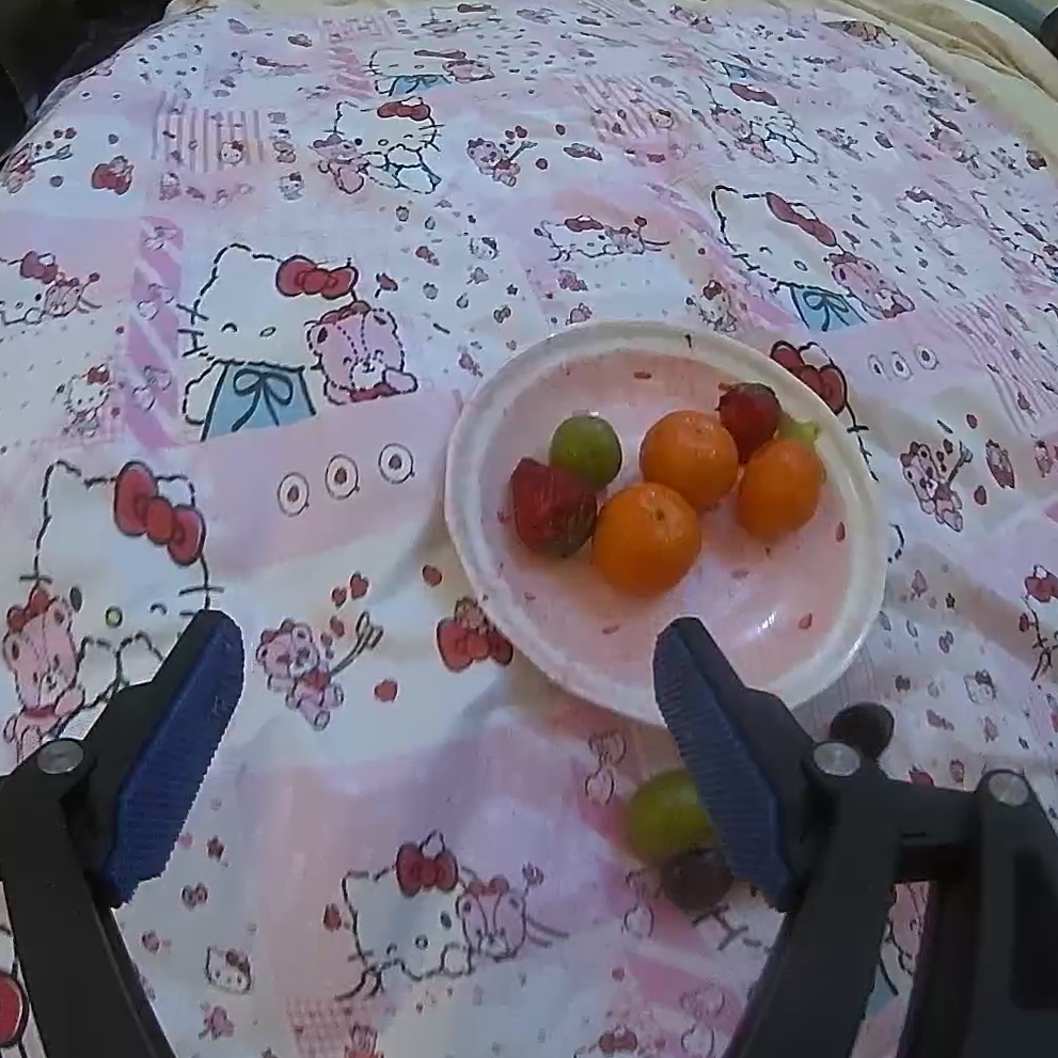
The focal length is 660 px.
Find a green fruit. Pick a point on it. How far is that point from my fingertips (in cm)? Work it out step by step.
Where the fingertips would meet: pixel (445, 624), depth ~ 13.1 cm
Green fruit: pixel (587, 444), depth ~ 27.2 cm
Ahead = object depth - fingertip depth = 27.2 - 13.1 = 14.1 cm
Right of the fingertips ~ 6.0 cm
Down from the fingertips ~ -3.8 cm
Total distance = sqrt(ahead**2 + right**2 + down**2) = sqrt(14.1**2 + 6.0**2 + (-3.8)**2) = 15.8 cm
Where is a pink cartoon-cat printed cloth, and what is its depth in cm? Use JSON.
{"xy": [189, 366], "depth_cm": 29.6}
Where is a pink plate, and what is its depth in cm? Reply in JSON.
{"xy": [794, 608], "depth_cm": 25.0}
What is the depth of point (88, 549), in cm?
23.9
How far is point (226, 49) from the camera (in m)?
0.504
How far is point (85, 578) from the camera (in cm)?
23.4
